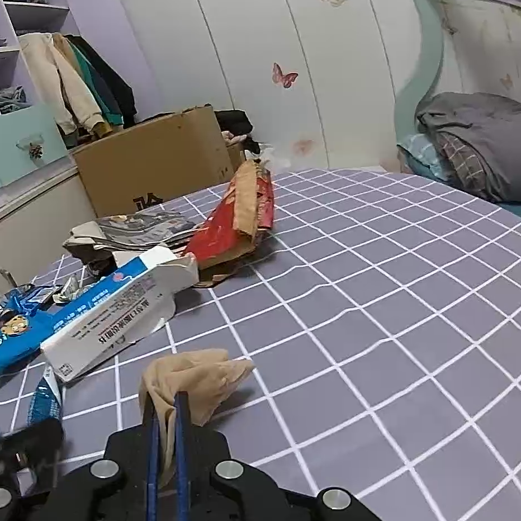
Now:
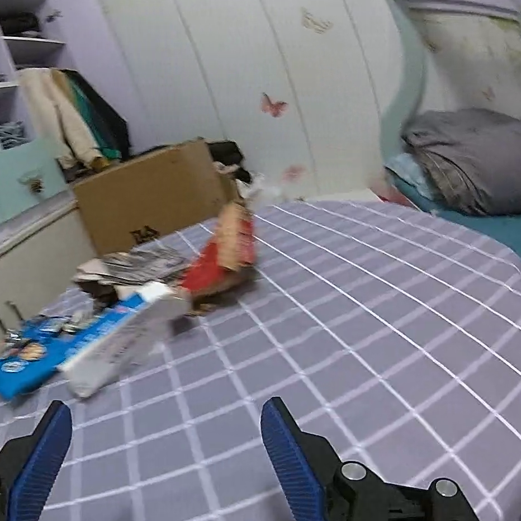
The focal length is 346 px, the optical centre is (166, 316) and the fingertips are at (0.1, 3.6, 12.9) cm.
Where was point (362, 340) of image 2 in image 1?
[403, 326]
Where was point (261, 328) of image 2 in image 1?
[283, 305]
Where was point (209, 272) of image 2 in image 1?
[220, 237]
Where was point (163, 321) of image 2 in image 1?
[166, 293]
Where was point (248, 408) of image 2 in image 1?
[272, 407]
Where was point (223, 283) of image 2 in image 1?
[237, 250]
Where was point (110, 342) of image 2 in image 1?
[104, 316]
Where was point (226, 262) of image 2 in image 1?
[242, 225]
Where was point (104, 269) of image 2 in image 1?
[99, 232]
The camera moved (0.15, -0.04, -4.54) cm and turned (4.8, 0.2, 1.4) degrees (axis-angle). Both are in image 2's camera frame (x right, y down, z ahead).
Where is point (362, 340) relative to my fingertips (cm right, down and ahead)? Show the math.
Match in image 1: (403, 326)
Lens distortion: too large to triangulate
Depth by eye ≈ 20.4 cm
Right of the camera ≈ 13.1 cm
Down from the camera ≈ 1.6 cm
From the fingertips = (right, down, depth) − fingertips = (13.1, 1.6, 20.4) − (0.1, 3.6, 12.9) = (13.0, -2.0, 7.5) cm
Between the fingers? no
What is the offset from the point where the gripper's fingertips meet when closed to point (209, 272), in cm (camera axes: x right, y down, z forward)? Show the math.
Match in image 1: (220, 237)
Lens distortion: small
Corrected for the turn = (220, 237) rotated by (-4.8, -0.2, -1.4) degrees = (216, 266)
Disparity in x = 216 − 209 = 7 px, too small to triangulate
Depth by eye ≈ 30.3 cm
Right of the camera = (x − centre x) × depth / focal length = (209 − 166) × 30.3 / 346 = 3.8 cm
Down from the camera = (y − centre y) × depth / focal length = (272 − 316) × 30.3 / 346 = -3.9 cm
From the fingertips = (right, down, depth) − fingertips = (3.8, -3.9, 30.3) − (0.1, 3.6, 12.9) = (3.7, -7.5, 17.4) cm
Between the fingers? no
